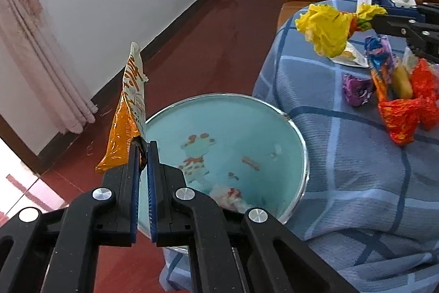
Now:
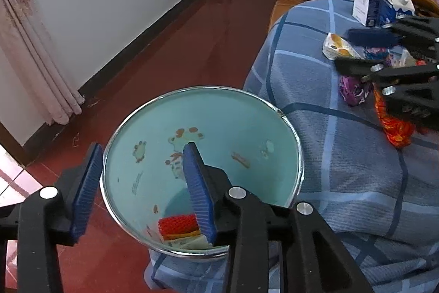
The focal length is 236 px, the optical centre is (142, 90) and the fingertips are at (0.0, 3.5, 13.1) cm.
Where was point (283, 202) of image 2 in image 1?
[290, 201]
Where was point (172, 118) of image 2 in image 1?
[183, 125]
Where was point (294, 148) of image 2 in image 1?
[299, 150]
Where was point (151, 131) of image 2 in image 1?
[164, 138]
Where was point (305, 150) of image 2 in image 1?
[310, 151]
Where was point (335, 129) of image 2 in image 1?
[338, 130]
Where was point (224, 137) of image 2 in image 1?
[235, 142]
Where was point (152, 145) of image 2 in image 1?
[165, 152]
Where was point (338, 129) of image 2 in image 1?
[342, 130]
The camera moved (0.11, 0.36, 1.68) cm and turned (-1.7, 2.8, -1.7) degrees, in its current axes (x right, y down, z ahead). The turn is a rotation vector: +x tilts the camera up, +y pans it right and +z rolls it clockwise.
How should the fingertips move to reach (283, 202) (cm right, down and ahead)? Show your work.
Match in image 1: (290, 201)
Lens distortion: too large to triangulate
Estimated depth ~ 18.4 cm
Right of the camera ~ 14.1 cm
Down from the camera ~ 11.1 cm
Offset = (right, down, depth) - fingertips = (14.1, 11.1, 18.4) - (0.0, 3.5, 13.1) = (14.1, 7.6, 5.3) cm
Between the fingers? no
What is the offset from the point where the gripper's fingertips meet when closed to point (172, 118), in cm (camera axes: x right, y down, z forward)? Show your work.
Match in image 1: (183, 125)
Lens distortion: small
Corrected for the turn = (183, 125) rotated by (1.7, -2.8, 1.7) degrees = (170, 119)
Parallax in x = 170 - 172 = -2 px, too small to triangulate
Estimated depth ~ 34.2 cm
Right of the camera = (x - centre x) * depth / focal length = (172 - 142) * 34.2 / 236 = 4.3 cm
Down from the camera = (y - centre y) * depth / focal length = (118 - 90) * 34.2 / 236 = 4.1 cm
Offset = (right, down, depth) - fingertips = (4.3, 4.1, 34.2) - (0.0, 3.5, 13.1) = (4.3, 0.6, 21.1) cm
Between the fingers? no
